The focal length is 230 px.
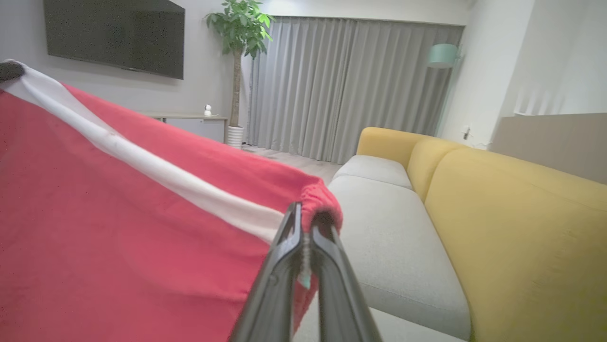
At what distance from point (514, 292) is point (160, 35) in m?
3.08

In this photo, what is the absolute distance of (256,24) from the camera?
9.602 ft

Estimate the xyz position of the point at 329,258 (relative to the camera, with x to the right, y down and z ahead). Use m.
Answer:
(0.008, 0.021, 0.071)

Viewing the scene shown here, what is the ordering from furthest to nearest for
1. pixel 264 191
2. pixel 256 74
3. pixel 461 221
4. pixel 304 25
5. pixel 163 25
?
pixel 256 74 → pixel 304 25 → pixel 163 25 → pixel 461 221 → pixel 264 191

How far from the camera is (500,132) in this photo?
1.41 meters

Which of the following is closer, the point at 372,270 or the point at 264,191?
the point at 264,191

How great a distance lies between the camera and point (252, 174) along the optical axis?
0.395 ft

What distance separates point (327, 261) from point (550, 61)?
2072 mm

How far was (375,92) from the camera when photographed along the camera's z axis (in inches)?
135.09

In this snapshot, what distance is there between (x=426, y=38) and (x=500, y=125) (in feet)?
7.92

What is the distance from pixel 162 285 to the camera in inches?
5.21

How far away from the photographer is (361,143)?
2.86 meters

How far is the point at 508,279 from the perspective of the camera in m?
0.52

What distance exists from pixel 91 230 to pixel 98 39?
98.63 inches

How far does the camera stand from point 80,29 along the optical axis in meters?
1.63

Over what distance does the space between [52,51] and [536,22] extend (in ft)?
10.30

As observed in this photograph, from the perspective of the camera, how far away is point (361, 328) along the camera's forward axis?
0.176 ft

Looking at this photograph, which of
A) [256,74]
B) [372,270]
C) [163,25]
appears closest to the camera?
[372,270]

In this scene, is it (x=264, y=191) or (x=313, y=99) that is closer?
(x=264, y=191)

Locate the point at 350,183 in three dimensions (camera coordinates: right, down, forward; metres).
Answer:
(0.280, -0.038, 1.396)

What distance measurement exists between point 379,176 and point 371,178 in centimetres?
12.0

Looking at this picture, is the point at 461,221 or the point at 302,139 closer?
the point at 461,221

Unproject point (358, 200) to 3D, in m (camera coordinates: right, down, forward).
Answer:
(0.260, 0.048, 1.108)
